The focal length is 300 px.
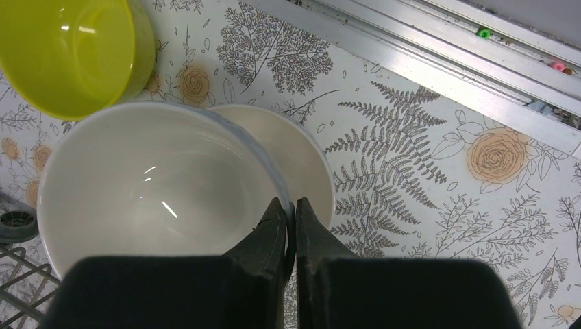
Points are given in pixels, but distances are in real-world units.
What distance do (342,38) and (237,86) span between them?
0.09 m

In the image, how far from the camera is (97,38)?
24.0 centimetres

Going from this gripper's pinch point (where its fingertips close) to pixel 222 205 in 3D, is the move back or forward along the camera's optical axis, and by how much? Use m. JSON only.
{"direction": "forward", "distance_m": 0.026}

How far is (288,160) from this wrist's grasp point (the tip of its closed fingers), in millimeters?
72

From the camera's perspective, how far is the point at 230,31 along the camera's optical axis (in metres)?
0.23

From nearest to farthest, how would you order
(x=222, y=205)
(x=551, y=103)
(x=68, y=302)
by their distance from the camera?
(x=68, y=302)
(x=222, y=205)
(x=551, y=103)

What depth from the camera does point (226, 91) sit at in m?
0.24

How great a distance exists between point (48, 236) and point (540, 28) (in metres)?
0.32

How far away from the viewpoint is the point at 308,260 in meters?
0.07

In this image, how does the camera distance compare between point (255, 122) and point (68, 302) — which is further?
point (255, 122)

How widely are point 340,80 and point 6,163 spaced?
0.34m

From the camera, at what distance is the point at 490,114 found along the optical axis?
212 mm

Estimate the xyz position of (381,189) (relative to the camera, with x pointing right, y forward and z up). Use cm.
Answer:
(6.9, 23.4, -1.7)

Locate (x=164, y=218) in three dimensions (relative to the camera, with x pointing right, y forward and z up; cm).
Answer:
(-7.7, 17.6, -3.0)

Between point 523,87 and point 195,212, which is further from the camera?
point 523,87

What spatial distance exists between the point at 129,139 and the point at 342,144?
0.483ft

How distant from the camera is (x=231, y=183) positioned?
171 mm

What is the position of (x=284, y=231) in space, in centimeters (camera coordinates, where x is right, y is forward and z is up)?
(-0.3, 10.2, -2.2)

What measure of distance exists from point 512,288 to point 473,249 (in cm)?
4.5

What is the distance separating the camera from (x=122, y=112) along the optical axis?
0.415 feet

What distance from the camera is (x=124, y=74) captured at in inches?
9.52

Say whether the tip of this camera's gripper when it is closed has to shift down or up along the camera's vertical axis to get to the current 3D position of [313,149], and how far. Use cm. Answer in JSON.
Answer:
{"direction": "up", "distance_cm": 3.2}

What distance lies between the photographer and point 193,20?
0.23m

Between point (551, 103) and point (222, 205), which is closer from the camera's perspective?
point (222, 205)

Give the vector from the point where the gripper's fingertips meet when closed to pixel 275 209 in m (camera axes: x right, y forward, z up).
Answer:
(-0.007, -0.027, 0.001)

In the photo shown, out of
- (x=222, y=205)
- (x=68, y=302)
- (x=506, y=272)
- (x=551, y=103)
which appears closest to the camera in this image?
(x=68, y=302)

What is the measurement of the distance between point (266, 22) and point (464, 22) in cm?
14.3
